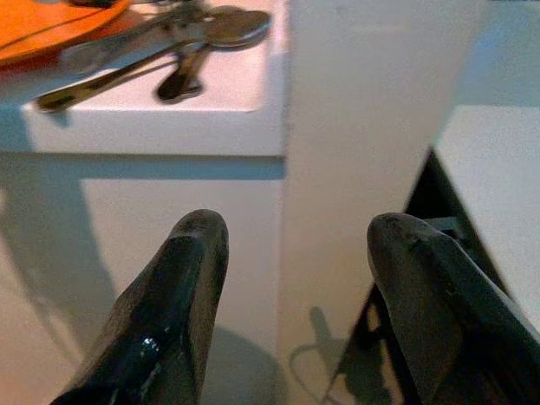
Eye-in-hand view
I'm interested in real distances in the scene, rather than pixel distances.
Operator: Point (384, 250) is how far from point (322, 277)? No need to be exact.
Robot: 10 in
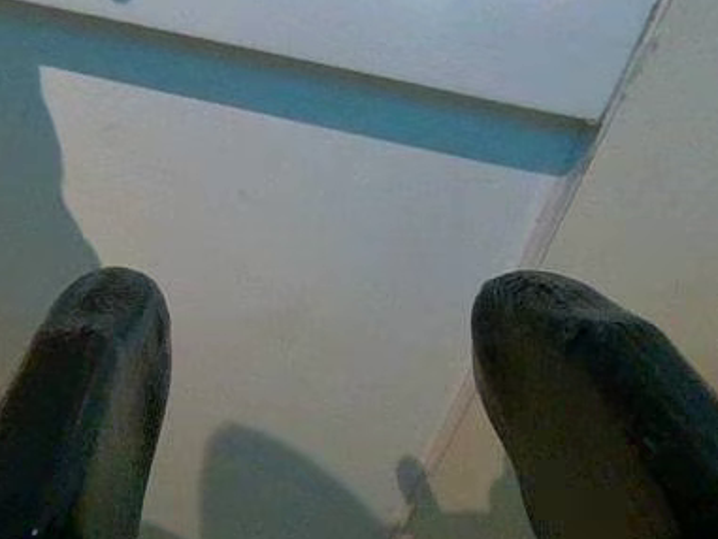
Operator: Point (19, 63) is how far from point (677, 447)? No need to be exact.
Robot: 9 in
